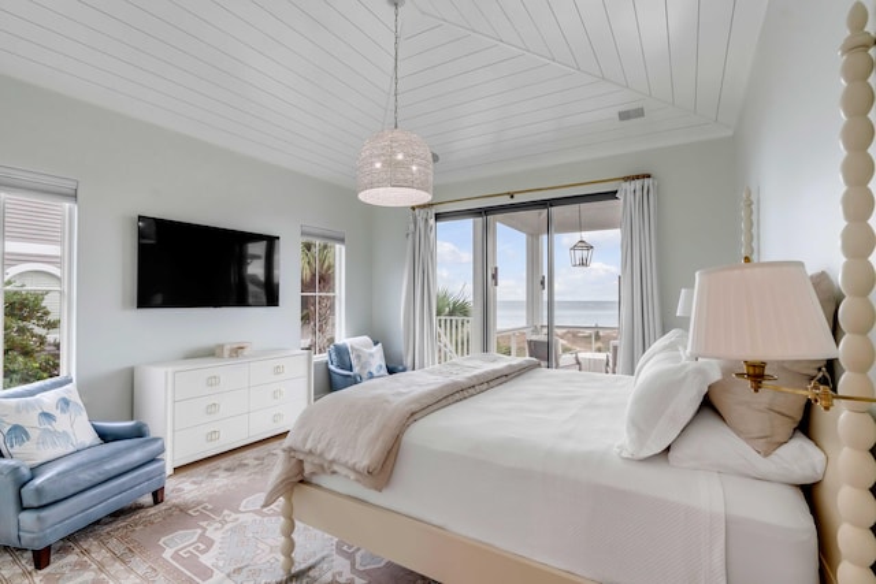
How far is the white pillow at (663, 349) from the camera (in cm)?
235.1
